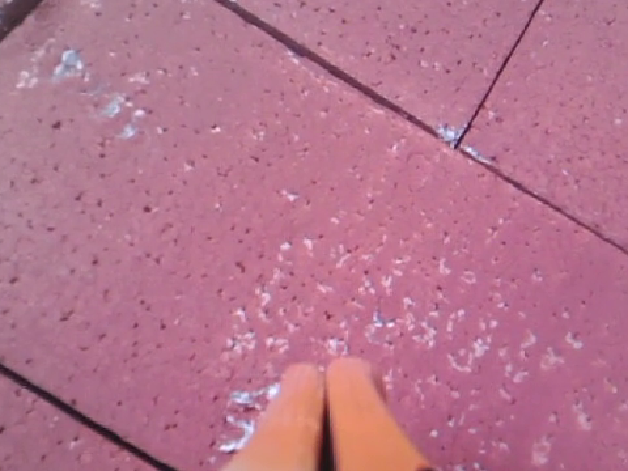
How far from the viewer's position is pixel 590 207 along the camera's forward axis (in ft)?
0.65

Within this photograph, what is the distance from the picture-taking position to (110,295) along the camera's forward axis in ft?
0.55

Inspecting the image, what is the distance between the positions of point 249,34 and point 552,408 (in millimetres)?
140

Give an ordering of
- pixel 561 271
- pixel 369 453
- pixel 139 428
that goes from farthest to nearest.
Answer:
pixel 561 271 > pixel 139 428 > pixel 369 453

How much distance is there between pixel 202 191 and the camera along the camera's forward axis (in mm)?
181

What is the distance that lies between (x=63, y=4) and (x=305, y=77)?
0.07 meters

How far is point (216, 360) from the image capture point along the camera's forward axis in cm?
16.8

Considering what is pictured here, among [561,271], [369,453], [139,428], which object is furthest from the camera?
[561,271]

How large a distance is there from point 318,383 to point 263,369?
0.07 m

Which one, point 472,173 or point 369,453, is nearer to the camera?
point 369,453

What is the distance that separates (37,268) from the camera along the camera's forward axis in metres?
0.17

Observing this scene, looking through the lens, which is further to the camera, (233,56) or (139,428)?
(233,56)

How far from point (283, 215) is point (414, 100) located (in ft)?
0.18

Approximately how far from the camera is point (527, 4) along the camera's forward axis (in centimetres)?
21.7

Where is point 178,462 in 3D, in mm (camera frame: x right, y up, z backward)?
(-33, -55, -159)

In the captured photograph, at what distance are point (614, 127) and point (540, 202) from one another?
1.54 inches

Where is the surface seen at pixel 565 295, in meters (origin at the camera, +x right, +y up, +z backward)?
(0.074, -0.017, -0.188)

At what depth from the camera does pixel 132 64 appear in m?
0.19

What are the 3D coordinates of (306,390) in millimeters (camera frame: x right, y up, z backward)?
(-1, -25, -102)

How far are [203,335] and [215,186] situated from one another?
42 mm

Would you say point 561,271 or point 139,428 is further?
point 561,271

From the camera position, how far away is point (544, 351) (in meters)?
0.18

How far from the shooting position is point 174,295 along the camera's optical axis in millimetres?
171
